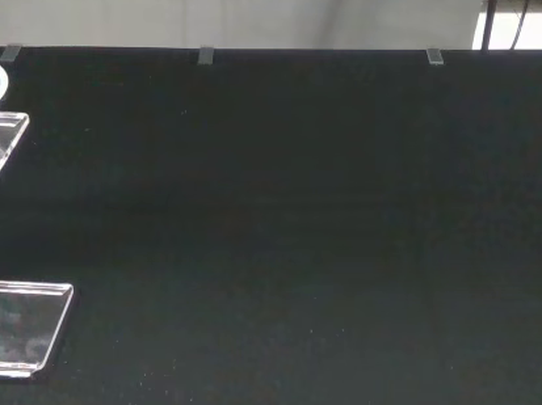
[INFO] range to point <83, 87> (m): 0.977
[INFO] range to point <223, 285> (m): 0.709
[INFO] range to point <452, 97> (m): 0.968
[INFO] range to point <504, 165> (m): 0.860
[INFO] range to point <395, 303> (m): 0.693
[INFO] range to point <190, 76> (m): 0.999
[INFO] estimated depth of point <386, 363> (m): 0.640
